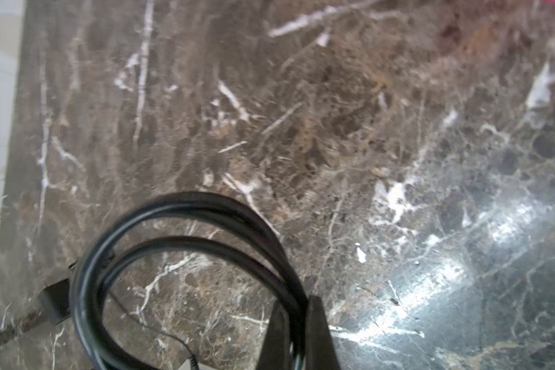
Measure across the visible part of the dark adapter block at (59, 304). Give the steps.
Actual size ≈ 5.1 cm
Edges: (51, 285), (66, 319)
Size in pixels = √((66 − 51)² + (319 − 285)²) = 37 px
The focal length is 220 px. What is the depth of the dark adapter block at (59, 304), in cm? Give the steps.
Depth = focal length × actual size / size in pixels = 220 × 5.1 / 37 = 30.3 cm
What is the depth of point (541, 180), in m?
0.122
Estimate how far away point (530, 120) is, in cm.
12.0
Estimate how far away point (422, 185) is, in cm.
14.4
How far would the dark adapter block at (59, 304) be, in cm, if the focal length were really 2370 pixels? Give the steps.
Depth = focal length × actual size / size in pixels = 2370 × 5.1 / 37 = 326.7 cm
